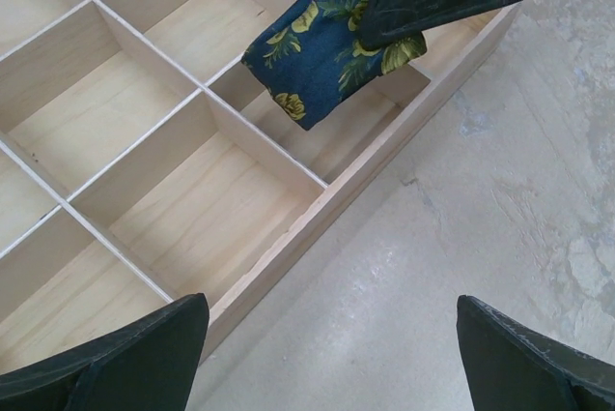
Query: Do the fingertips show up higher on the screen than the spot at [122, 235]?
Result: No
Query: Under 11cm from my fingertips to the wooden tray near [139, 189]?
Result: No
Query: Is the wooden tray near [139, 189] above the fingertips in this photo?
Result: Yes
